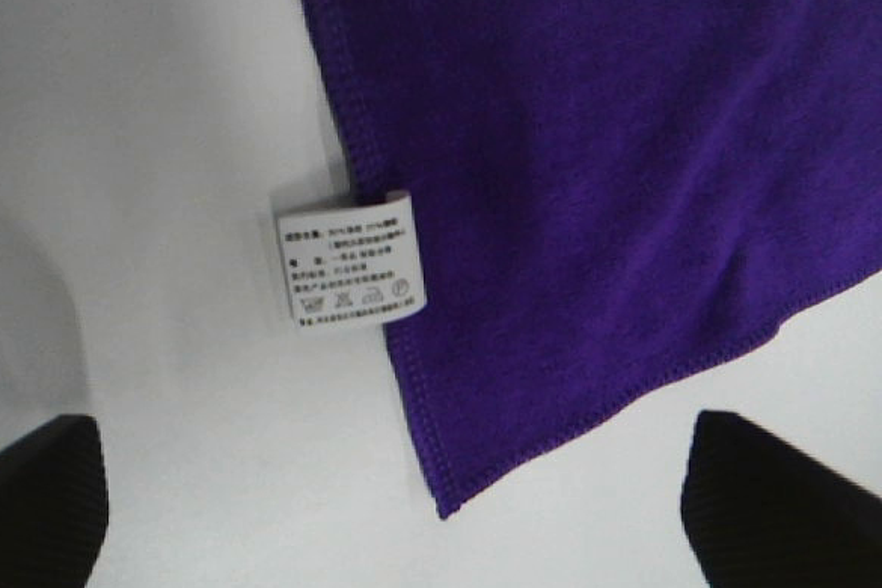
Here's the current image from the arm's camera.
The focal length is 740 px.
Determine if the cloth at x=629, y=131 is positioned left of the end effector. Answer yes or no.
no
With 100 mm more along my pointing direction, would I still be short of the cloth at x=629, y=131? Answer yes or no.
no
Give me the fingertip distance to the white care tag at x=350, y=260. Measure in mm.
45 mm
